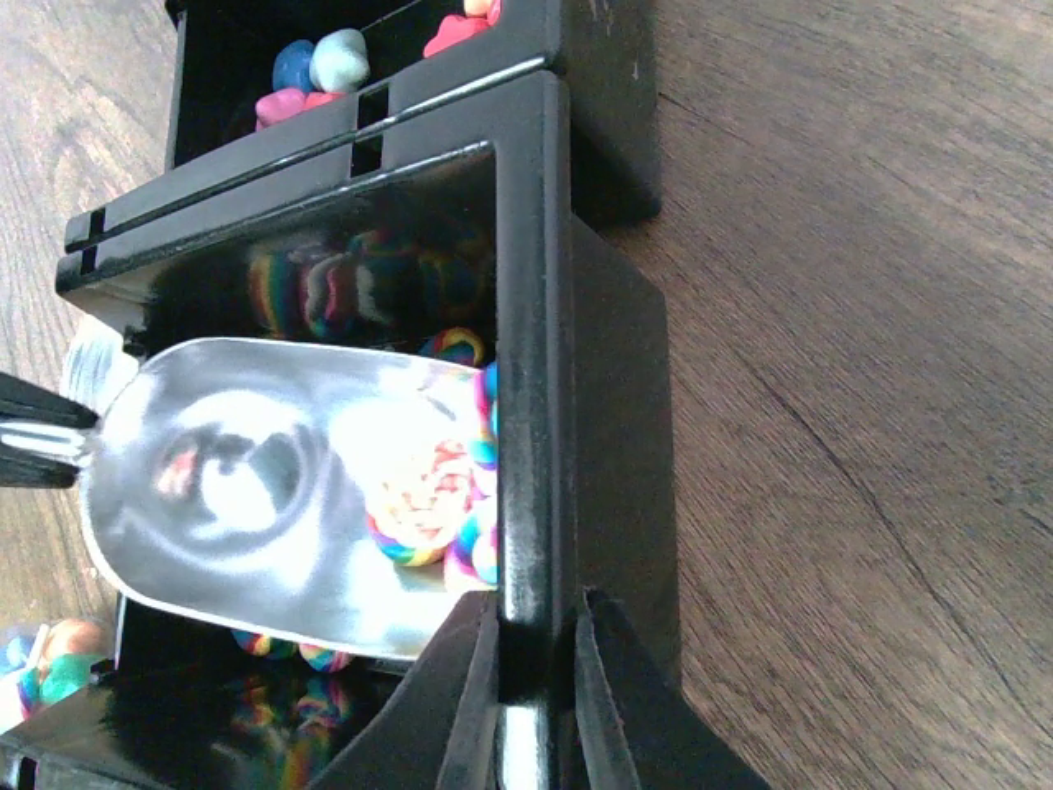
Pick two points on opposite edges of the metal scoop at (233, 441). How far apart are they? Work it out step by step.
Actual size ≈ 6.1 cm
Edges: (215, 621), (244, 339)
Size in pixels = √((244 - 215)² + (621 - 339)²) = 283 px
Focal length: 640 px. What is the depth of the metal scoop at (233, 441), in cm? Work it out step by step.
Distance = focal length × actual size / size in pixels = 640 × 6.1 / 283 = 13.8 cm
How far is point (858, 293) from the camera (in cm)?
13.8
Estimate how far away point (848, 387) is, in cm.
13.6
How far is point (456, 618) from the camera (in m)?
0.08
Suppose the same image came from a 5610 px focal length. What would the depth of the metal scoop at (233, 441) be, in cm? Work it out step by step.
Distance = focal length × actual size / size in pixels = 5610 × 6.1 / 283 = 120.9 cm
